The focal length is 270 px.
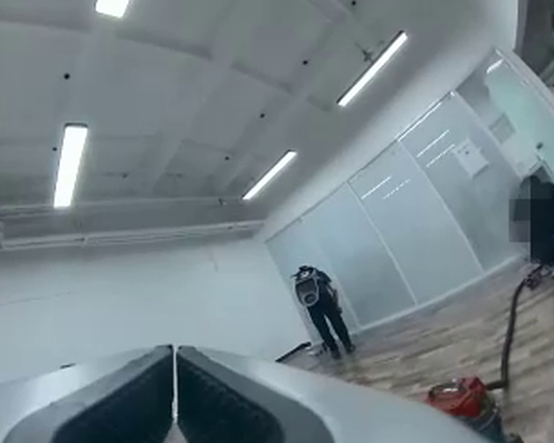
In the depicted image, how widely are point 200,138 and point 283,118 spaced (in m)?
1.456

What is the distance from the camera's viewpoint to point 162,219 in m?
4.772

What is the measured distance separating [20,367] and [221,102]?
15.536ft

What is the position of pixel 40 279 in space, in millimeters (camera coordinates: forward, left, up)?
(2864, 3275, -883)

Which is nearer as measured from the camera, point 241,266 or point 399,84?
point 399,84

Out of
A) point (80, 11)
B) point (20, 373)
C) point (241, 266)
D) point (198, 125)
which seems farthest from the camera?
point (241, 266)

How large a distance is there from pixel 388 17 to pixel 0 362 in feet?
24.244

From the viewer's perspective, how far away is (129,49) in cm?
236.6

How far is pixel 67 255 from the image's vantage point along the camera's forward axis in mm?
3324

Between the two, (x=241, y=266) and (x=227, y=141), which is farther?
(x=241, y=266)

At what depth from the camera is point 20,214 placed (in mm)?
2622

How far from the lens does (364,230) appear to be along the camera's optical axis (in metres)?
5.084

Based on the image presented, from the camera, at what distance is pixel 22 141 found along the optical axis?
7.415ft

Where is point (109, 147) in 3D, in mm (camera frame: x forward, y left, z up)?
(3363, 2351, 1119)

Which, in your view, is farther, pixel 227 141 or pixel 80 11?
pixel 227 141

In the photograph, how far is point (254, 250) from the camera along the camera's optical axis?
6.264m

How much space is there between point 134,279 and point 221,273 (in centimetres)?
179.6

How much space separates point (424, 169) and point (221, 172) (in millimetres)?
3617

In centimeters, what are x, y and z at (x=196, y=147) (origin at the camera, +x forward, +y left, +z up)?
(452.2, 133.6, 130.4)

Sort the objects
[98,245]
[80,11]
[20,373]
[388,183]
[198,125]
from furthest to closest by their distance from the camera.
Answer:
[388,183] > [198,125] > [98,245] > [20,373] > [80,11]

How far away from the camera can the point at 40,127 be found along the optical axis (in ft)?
7.570

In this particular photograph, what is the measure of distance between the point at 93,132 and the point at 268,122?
9.553 ft

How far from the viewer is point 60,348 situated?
2.673 metres
